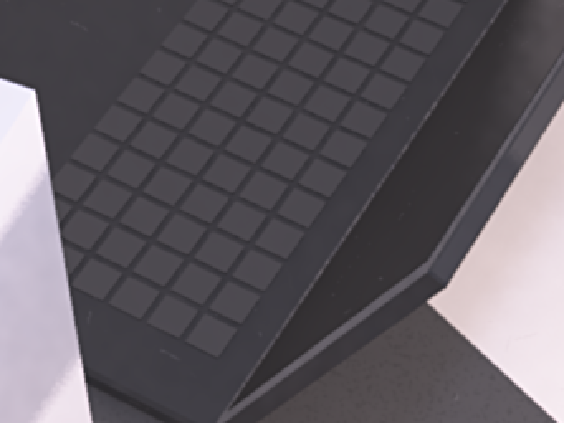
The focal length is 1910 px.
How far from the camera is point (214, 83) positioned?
876 millimetres

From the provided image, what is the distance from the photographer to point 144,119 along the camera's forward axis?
0.86 meters

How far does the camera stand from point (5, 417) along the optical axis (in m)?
0.61

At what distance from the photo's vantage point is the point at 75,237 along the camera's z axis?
82.5 cm

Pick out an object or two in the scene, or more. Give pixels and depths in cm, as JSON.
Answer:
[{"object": "laptop", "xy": [300, 83], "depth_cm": 87.6}]

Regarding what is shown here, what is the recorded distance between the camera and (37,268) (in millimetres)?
593

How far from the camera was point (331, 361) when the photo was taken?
672mm
